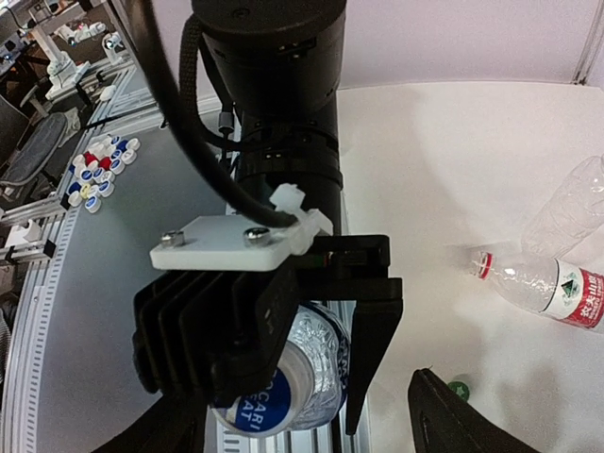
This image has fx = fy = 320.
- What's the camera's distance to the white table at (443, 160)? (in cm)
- 45.7 cm from the camera.
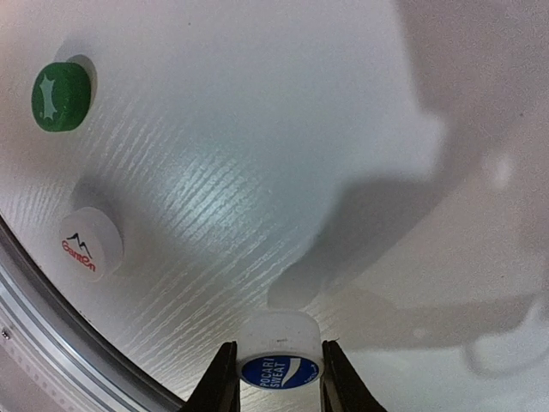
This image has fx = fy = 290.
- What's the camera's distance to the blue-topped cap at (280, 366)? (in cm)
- 8.1 cm from the camera.
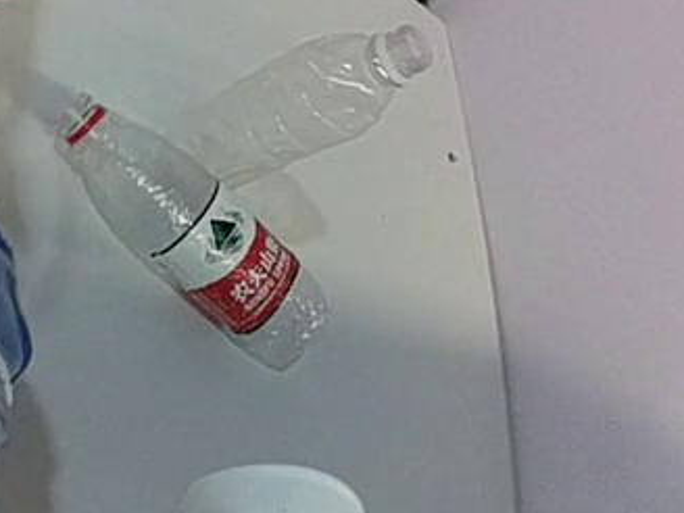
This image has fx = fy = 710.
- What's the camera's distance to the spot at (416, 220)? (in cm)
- 73.4 cm from the camera.
